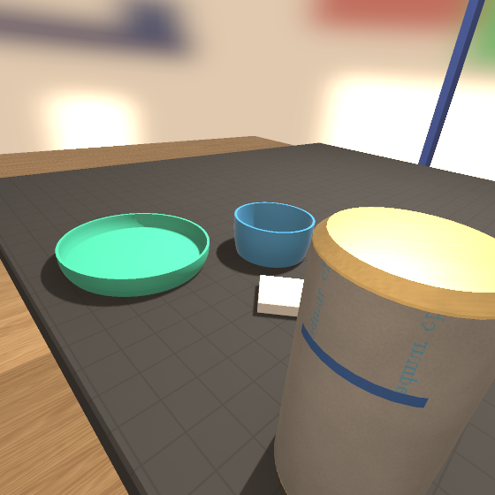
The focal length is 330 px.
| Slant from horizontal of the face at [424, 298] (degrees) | 45 |
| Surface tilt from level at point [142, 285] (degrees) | 83 |
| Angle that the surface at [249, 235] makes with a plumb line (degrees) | 2 |
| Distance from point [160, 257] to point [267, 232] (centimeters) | 11 |
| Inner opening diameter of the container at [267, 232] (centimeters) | 8 |
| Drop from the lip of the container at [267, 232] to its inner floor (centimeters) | 4 |
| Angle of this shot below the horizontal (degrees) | 27 |
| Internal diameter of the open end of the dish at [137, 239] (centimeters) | 13 |
